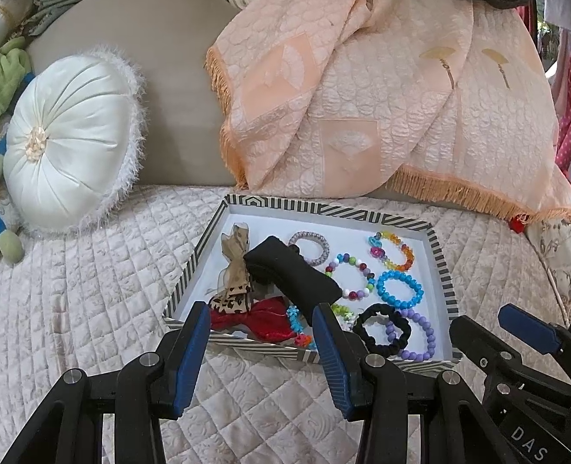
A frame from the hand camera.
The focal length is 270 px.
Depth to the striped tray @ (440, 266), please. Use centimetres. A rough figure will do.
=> 33
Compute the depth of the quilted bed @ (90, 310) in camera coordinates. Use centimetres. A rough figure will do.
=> 28
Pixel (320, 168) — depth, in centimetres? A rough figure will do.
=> 45
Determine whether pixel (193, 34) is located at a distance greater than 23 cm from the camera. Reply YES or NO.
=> YES
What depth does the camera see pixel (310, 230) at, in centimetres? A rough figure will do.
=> 40
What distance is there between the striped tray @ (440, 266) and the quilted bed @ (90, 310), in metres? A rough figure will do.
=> 0.48
